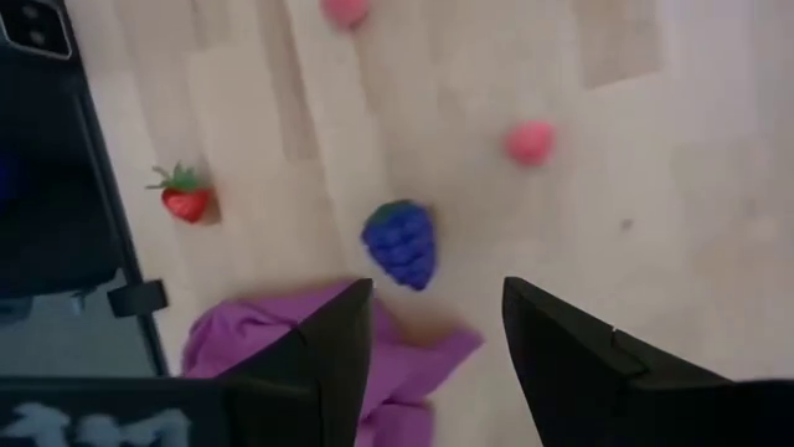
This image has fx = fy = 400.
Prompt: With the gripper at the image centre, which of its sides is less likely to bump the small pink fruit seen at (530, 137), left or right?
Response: Left.

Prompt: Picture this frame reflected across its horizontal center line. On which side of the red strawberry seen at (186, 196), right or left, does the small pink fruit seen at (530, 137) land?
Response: Right.

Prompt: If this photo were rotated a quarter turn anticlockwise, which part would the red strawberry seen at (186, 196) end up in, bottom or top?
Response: Bottom.

